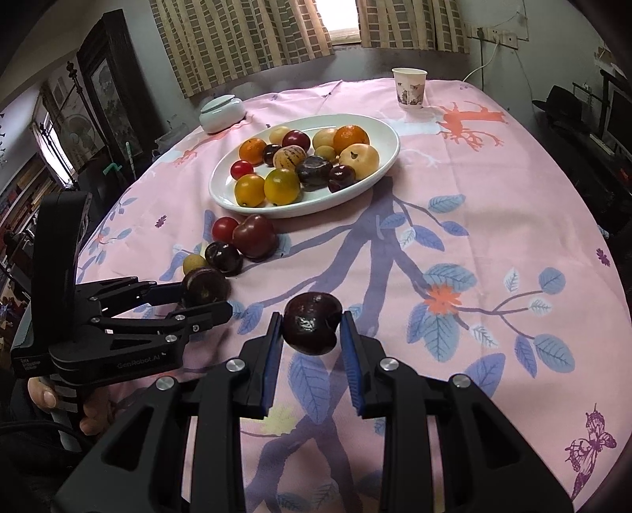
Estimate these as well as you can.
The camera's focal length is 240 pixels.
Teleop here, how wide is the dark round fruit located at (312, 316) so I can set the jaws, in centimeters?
Somewhere near 2.6 cm.

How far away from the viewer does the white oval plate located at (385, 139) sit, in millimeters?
Its depth is about 283 mm.

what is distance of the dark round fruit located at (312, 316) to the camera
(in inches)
Looks like 4.5 in.

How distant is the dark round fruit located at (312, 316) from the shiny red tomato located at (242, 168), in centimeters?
Roughly 26.0 cm in a straight line.

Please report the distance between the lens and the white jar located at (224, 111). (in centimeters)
I'd estimate 54.1 cm.

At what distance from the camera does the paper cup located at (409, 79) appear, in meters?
I'd estimate 0.345 m.

